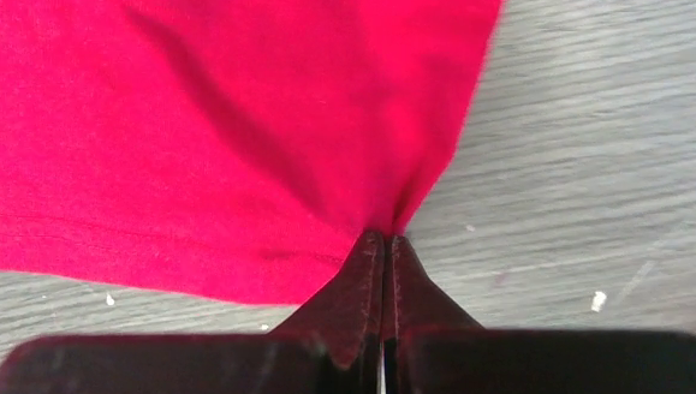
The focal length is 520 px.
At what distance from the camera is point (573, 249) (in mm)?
156

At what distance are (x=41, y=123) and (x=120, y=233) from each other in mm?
36

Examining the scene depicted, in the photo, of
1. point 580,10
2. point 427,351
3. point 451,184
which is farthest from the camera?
point 451,184

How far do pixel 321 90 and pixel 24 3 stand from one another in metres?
0.071

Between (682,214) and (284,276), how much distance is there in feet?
0.398

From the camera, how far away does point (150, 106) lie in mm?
135

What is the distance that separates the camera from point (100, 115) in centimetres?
13.8

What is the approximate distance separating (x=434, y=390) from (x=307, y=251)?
12.1cm

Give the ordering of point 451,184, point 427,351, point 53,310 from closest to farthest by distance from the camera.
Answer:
point 427,351
point 451,184
point 53,310

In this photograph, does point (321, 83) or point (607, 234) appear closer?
point (321, 83)

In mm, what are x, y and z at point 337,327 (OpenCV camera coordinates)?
(-1, 21, 83)

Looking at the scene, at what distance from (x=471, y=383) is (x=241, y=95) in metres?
0.113

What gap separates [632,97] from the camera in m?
0.130

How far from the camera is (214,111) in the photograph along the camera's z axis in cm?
13.4

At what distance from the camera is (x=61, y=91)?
0.445 feet

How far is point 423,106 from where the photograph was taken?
0.131 meters

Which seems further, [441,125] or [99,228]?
[99,228]

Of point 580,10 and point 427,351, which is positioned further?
point 580,10

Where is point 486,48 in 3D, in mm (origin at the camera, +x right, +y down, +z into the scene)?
(34, -36, 124)

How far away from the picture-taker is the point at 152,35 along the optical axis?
127 mm

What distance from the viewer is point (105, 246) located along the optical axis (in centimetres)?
16.0

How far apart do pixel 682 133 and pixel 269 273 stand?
125mm

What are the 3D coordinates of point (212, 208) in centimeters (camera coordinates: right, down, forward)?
(-3.7, 0.3, 14.7)
